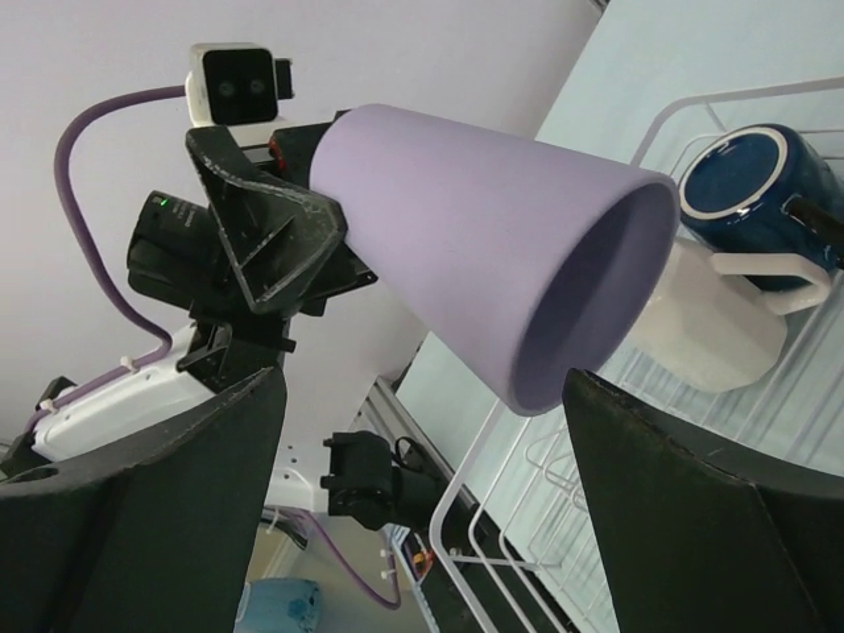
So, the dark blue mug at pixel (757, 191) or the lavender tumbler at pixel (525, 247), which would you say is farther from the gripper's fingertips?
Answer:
dark blue mug
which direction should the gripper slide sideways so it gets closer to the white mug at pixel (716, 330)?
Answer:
right
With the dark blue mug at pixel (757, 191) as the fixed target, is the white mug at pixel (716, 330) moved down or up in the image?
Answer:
up
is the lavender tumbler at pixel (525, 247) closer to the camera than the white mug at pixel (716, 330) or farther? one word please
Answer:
closer
